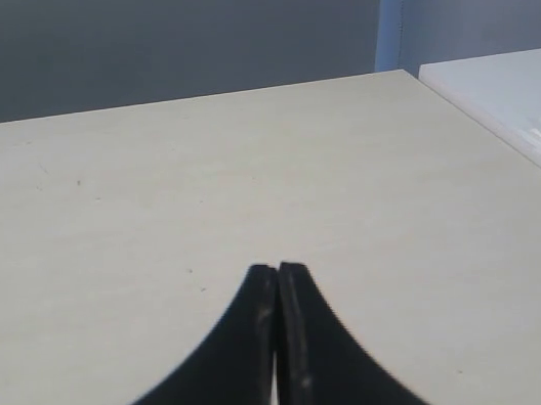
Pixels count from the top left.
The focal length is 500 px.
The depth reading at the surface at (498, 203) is 444 millimetres.
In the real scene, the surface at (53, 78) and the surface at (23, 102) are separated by 60 millimetres, point to point.
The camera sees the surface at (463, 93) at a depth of 601 millimetres.
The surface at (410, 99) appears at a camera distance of 611 millimetres.
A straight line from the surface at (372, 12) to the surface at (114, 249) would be 653 millimetres long.
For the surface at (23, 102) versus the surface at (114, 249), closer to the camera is the surface at (114, 249).
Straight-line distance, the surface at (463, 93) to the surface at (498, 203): 209 millimetres.
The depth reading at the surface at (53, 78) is 757 millimetres.
